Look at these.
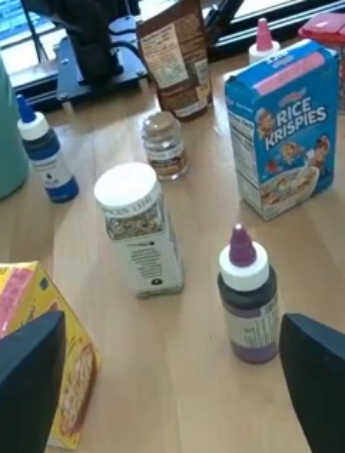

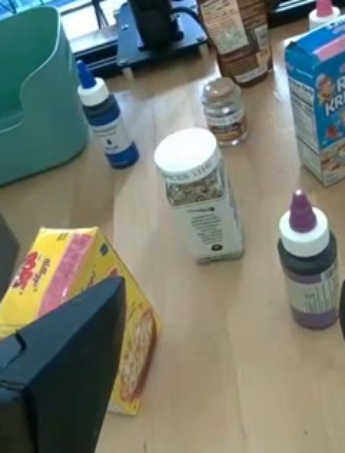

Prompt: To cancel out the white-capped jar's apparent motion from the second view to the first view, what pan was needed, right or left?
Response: Left

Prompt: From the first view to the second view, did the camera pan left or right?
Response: Left

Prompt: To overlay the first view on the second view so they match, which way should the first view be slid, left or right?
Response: Right

